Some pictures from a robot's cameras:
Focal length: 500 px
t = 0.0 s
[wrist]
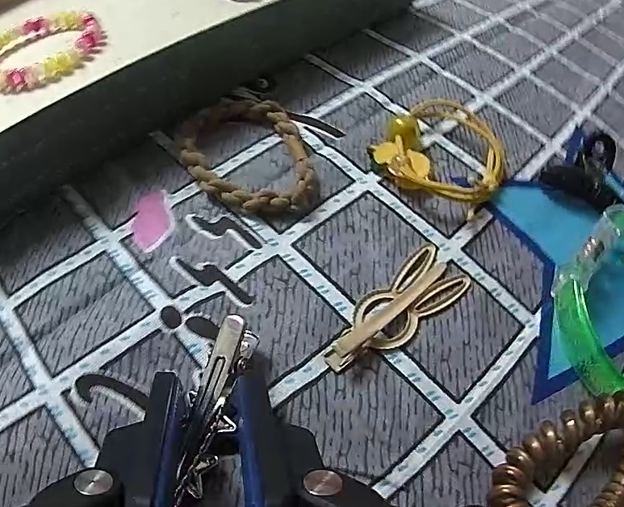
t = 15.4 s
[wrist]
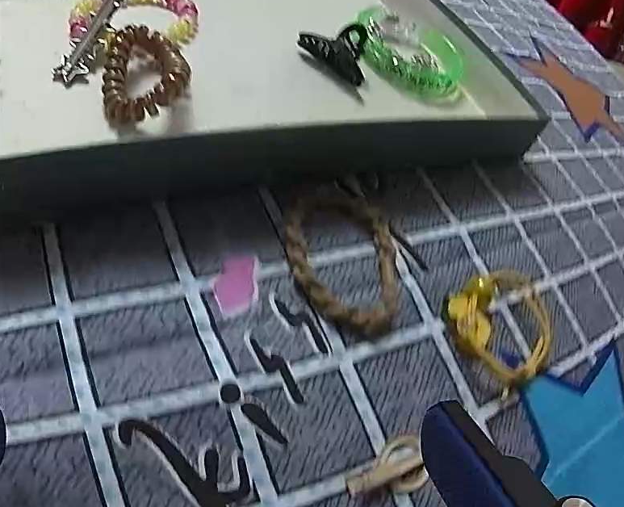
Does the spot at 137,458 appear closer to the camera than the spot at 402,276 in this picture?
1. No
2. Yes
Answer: 2
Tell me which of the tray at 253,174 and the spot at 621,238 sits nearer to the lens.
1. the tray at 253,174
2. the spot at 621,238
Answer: 1
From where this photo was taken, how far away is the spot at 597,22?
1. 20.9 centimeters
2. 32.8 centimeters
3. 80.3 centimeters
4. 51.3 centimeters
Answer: 3
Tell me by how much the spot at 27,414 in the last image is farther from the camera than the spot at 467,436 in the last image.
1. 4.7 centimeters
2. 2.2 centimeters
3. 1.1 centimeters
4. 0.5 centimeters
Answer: 2
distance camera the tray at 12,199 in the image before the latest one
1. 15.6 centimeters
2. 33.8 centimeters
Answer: 1
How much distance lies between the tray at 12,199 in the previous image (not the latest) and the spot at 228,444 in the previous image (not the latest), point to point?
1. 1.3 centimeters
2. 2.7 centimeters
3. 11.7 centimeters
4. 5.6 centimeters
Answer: 3
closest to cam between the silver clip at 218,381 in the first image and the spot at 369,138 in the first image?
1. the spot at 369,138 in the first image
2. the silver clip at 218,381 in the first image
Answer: 2
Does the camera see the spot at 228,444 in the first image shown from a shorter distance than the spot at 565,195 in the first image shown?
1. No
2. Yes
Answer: 2
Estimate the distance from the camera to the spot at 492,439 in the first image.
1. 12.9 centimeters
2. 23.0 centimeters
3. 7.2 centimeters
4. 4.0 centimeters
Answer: 1
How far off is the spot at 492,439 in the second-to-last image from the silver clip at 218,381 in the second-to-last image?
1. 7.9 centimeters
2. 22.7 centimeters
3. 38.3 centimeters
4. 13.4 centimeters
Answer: 1
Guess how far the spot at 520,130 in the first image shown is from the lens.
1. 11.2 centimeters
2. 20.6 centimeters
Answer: 2
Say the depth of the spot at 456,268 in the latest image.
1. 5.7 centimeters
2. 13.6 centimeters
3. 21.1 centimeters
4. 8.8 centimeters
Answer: 3
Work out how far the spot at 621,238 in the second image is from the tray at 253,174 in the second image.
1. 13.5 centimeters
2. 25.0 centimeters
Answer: 2
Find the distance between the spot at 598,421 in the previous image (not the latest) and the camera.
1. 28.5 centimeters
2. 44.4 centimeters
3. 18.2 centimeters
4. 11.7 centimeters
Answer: 4
